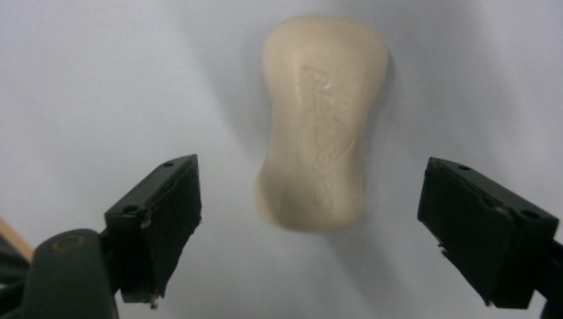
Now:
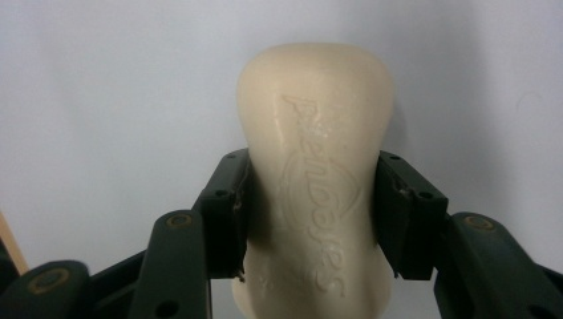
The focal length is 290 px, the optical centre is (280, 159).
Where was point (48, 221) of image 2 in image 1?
[59, 225]
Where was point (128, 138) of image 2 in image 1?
[106, 123]
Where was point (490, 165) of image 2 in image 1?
[477, 50]
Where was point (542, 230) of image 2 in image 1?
[544, 104]
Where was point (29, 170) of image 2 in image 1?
[23, 181]
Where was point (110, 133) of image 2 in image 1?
[88, 122]
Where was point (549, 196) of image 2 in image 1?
[545, 65]
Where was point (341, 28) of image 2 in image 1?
out of view
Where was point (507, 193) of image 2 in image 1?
[501, 74]
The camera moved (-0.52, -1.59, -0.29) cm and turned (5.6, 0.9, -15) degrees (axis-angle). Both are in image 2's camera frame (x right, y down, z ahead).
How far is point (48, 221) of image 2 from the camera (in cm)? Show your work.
In image 1: (59, 225)
Lens distortion: small
Without the rotation = (59, 225) rotated by (-5.6, -0.9, 15) degrees = (34, 194)
Parallax in y = 194 - 221 = -27 px
Pixels from centre = 194 - 159 = 35 px
Depth = (focal length * move down - pixels from centre * move ahead) / parallax = (290 * (-1.59) - 35 * (-0.29)) / (-27) = (-461.1 - (-10.15)) / (-27) = -450.95 / (-27) = 16.7 cm
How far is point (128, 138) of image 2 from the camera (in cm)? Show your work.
In image 1: (106, 123)
Lens distortion: small
Without the rotation = (106, 123) rotated by (-5.6, -0.9, 15) degrees = (114, 107)
Parallax in y = 107 - 138 = -31 px
Pixels from centre = 107 - 159 = -52 px
Depth = (focal length * move down - pixels from centre * move ahead) / parallax = (290 * (-1.59) - (-52) * (-0.29)) / (-31) = (-461.1 - 15.08) / (-31) = -476.18 / (-31) = 15.4 cm
